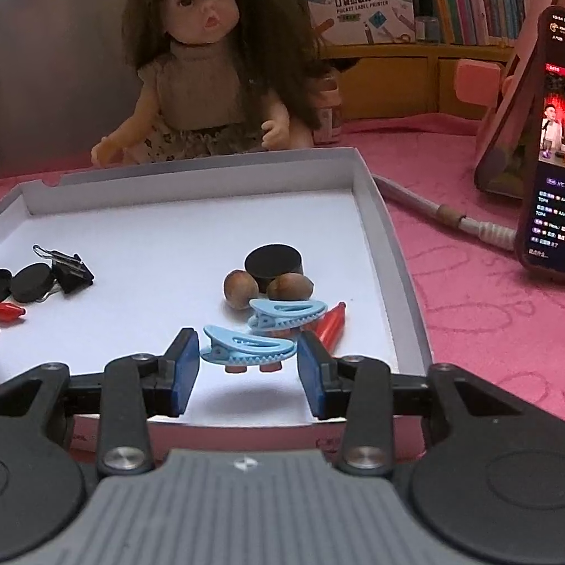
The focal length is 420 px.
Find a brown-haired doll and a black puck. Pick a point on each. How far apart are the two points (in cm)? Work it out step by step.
Brown-haired doll: pixel (219, 37), depth ≈ 33.0 cm
Black puck: pixel (271, 260), depth ≈ 23.9 cm
Offset across the image ≈ 19.2 cm
Depth offset = 33.0 - 23.9 = 9.1 cm
Distance = sqrt(offset across the image^2 + depth offset^2) = sqrt(19.2^2 + 9.1^2) = 21.2 cm
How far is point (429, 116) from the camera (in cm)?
41.3
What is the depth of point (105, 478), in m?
0.053
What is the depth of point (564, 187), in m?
0.189
